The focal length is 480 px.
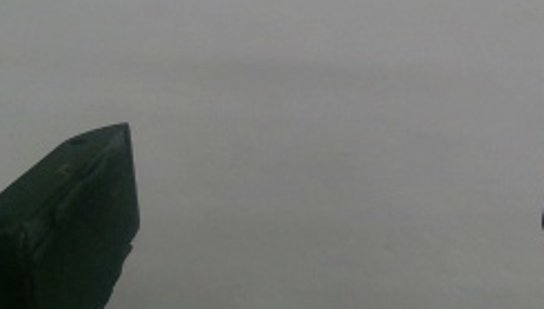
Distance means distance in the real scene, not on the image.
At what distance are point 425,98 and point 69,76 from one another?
4.78 inches

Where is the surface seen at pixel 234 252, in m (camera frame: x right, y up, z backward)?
(-0.010, -0.027, -0.135)

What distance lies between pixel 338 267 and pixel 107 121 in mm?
85

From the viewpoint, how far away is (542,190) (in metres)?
0.15

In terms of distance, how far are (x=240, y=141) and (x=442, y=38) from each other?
9.0 cm

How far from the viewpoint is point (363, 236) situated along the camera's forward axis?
139mm

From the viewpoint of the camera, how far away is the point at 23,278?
6.2cm

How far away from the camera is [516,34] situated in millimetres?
185

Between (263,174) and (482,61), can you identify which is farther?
(482,61)

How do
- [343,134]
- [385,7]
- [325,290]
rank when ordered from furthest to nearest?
1. [385,7]
2. [343,134]
3. [325,290]

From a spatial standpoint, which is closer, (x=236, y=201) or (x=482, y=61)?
(x=236, y=201)

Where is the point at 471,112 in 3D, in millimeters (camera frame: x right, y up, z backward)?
(69, 15, -164)

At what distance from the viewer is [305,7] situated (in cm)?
18.5

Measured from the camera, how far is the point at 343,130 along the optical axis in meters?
0.16

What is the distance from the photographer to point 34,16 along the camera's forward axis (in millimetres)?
175

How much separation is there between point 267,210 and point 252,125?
0.03 metres

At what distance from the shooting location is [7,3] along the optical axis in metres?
0.18

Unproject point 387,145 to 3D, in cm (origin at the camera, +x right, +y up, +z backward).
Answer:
(3.8, 0.3, -15.5)

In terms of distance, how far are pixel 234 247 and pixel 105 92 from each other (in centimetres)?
6.9

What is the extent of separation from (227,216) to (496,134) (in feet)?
0.31

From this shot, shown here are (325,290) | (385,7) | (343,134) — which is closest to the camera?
(325,290)

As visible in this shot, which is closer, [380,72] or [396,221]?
[396,221]

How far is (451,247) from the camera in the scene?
13.8 centimetres
